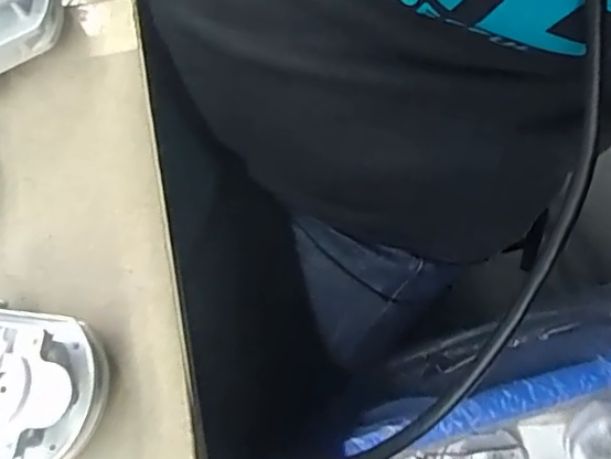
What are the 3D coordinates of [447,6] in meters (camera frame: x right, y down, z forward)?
(0.045, -0.072, 0.197)

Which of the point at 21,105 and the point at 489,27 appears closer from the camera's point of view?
the point at 489,27

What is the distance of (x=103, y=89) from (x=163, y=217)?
7.3 cm

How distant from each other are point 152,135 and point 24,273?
0.083 metres

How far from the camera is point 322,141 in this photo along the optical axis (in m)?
0.345

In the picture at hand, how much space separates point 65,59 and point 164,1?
5.7cm

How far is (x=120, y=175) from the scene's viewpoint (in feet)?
0.969

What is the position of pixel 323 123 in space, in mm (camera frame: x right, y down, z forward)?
(9, -57, 332)

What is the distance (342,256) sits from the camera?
0.444 metres

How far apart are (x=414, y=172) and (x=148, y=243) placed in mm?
145

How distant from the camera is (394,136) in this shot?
0.323 meters

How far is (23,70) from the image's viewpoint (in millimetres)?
307

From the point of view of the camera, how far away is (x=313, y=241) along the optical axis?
1.480ft

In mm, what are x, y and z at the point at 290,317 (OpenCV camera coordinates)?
(-11, 61, 466)

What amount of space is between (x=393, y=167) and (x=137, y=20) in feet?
0.507

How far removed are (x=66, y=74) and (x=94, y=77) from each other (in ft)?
0.046

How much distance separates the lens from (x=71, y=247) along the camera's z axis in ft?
0.942

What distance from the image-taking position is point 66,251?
28.7 cm

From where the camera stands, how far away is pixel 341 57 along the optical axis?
0.295 metres
